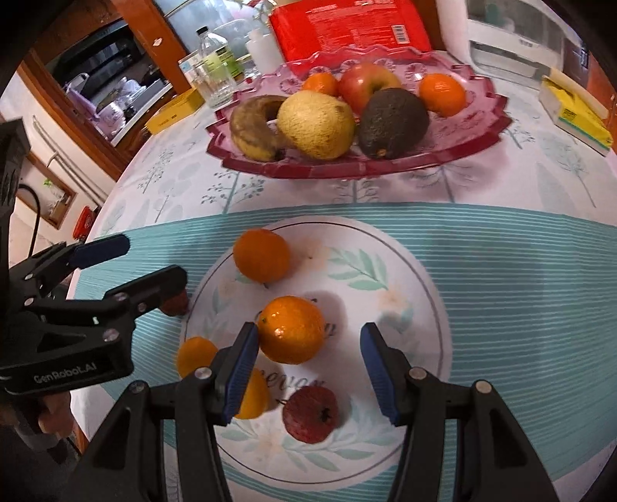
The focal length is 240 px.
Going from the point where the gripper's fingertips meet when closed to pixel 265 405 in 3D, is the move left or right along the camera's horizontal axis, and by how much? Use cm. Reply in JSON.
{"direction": "left", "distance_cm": 2.7}

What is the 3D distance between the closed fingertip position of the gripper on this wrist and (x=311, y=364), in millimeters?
27

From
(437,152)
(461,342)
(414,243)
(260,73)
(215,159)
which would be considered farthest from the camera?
(260,73)

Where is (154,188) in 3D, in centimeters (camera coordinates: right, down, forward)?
(-25.4, -12.6, 31.1)

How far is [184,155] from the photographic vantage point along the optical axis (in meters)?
0.325

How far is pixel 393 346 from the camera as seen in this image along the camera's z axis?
0.129 meters

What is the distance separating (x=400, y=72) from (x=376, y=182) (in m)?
0.176

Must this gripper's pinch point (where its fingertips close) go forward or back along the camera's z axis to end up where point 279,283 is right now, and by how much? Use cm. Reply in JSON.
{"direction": "forward", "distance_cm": 4.1}

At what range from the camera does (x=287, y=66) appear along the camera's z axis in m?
0.224

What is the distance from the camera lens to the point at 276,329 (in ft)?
0.383

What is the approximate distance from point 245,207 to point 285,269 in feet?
0.314

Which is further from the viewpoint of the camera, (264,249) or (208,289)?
(208,289)

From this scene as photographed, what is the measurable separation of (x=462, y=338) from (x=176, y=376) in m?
0.218

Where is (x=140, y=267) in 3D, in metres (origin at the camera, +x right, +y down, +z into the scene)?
(-0.206, 0.002, 0.234)

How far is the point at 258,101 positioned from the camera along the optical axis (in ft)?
0.572

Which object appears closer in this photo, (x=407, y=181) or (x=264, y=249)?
(x=264, y=249)

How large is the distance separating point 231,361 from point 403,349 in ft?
0.319

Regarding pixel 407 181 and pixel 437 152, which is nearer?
pixel 437 152

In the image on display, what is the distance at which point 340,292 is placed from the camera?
0.154 m

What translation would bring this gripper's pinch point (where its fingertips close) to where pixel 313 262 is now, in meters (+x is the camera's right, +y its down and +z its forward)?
(0.002, -0.039, 0.039)

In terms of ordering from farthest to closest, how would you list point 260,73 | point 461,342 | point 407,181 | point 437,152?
1. point 260,73
2. point 407,181
3. point 461,342
4. point 437,152

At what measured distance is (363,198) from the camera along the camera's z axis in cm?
18.0

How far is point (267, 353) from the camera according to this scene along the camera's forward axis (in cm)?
12.2

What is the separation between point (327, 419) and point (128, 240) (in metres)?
0.199

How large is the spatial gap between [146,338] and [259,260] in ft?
0.525

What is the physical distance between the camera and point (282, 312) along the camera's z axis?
119mm

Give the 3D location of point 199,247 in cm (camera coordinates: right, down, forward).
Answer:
(-10.7, -1.8, 21.2)
